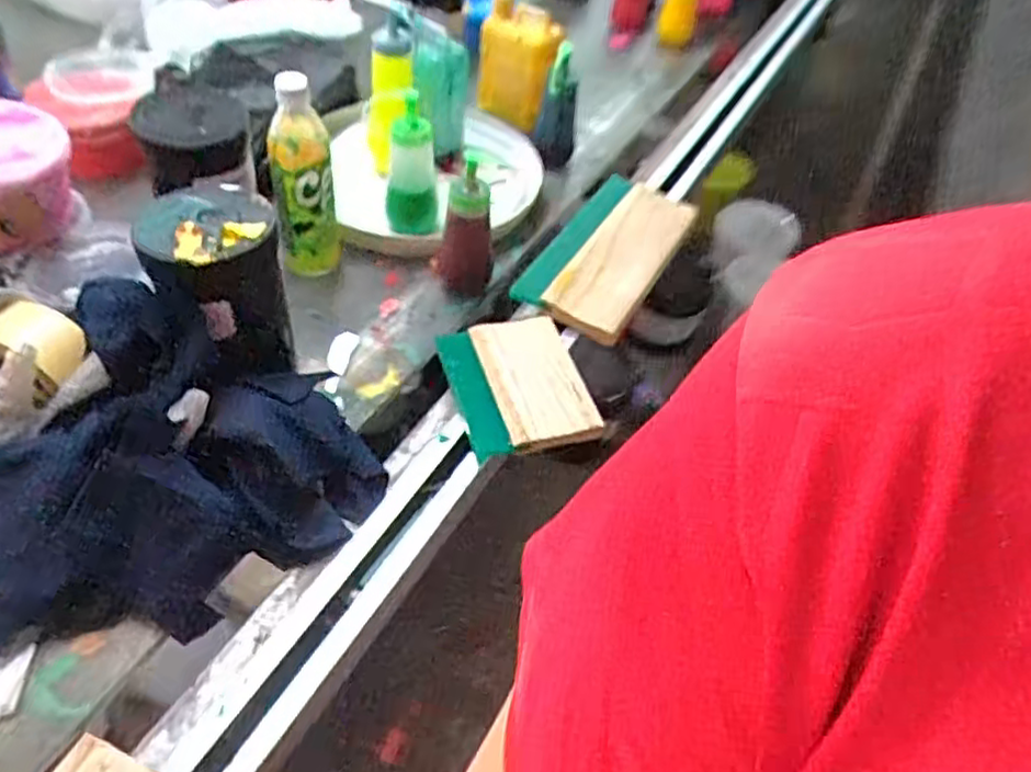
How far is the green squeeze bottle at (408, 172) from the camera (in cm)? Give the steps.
Opposite edges: (412, 89), (412, 235)
Actual size ≈ 16.2 cm
Size in pixels = 235 − 89 = 146 px
Focal length ≈ 760 px
Distance from the camera = focal length × actual size ÷ size in pixels = 760 × 16.2 ÷ 146 = 84.3 cm
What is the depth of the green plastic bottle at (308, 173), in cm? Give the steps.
Opposite edges: (289, 69), (314, 277)
Actual size ≈ 20.8 cm
Size in pixels = √((314 − 289)² + (277 − 69)²) = 209 px
Distance from the camera = focal length × actual size ÷ size in pixels = 760 × 20.8 ÷ 209 = 75.6 cm
